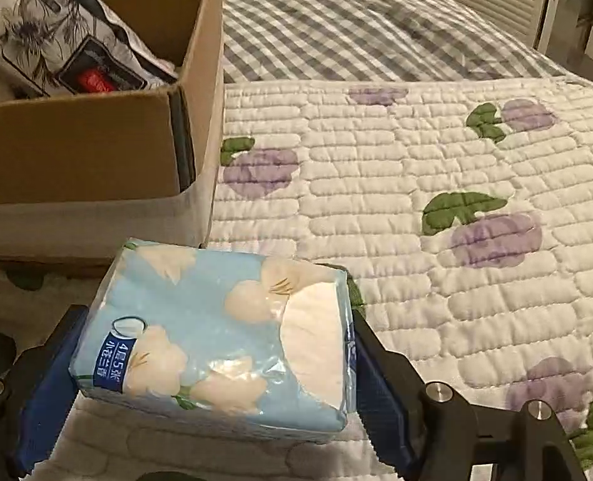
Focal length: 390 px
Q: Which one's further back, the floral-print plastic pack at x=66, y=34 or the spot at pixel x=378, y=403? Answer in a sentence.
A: The floral-print plastic pack at x=66, y=34 is further away.
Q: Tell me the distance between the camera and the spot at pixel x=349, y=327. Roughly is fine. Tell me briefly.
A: 10 centimetres, roughly.
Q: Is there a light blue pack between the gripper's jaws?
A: Yes, a light blue pack is between the gripper's jaws.
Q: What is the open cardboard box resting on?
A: The cardboard box is resting on the quilted bedding.
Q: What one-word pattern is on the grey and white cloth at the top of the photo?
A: Checkered
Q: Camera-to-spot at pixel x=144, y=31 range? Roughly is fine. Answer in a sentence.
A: It's roughly 23 centimetres from the lens.
